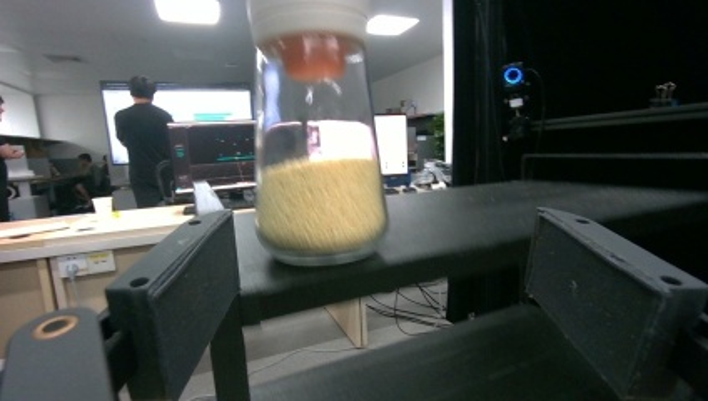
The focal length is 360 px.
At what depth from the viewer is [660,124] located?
893 mm

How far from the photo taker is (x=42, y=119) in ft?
18.303

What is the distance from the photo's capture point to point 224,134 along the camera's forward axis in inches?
64.82

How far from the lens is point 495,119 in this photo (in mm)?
1199

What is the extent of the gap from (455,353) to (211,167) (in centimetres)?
152.3

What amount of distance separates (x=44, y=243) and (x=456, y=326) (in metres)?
1.347

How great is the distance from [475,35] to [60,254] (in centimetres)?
154.8

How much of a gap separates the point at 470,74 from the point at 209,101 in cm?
348.0

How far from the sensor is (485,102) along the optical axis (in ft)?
3.970

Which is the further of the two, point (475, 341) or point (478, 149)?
point (478, 149)

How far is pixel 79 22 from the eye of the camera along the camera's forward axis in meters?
3.522

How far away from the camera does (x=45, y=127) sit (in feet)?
18.386

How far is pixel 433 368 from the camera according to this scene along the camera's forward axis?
0.324 m

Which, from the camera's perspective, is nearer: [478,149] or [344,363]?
[344,363]

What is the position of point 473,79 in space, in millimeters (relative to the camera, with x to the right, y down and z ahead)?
(416, -416, 1241)

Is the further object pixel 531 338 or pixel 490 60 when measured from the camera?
pixel 490 60

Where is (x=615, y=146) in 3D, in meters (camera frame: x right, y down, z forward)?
(0.729, -0.150, 0.995)
